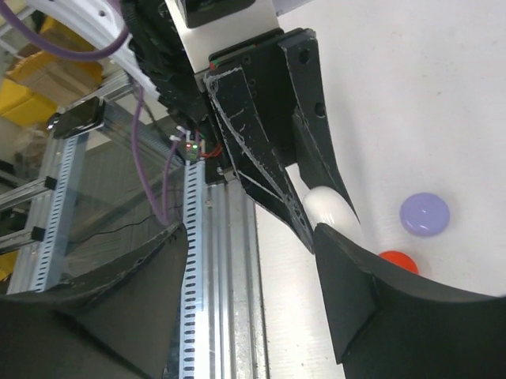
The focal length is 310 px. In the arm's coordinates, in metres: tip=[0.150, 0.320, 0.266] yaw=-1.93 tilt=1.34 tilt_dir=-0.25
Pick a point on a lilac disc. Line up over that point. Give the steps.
Lilac disc: pixel (424, 213)
Where the gripper would land: (346, 290)
Gap right in the picture ≈ 0.095 m
Gap up in the picture ≈ 0.071 m
Picture right, in the arm's axes = (cos(yaw), sin(yaw)) = (cos(-1.93), sin(-1.93)) = (-0.352, -0.936)
Picture up, in the arm's axes = (-sin(yaw), cos(yaw)) = (0.936, -0.352)
Move = gap right × picture right + gap up × picture up = 0.095 × (-0.352, -0.936) + 0.071 × (0.936, -0.352) = (0.033, -0.114) m
New position = tip + move = (0.150, 0.320) + (0.033, -0.114) = (0.183, 0.206) m
Distance to move = √(0.033² + (-0.114)²) = 0.119 m
Lined up before the move (within 0.02 m)? 0.119 ≥ 0.02, so no
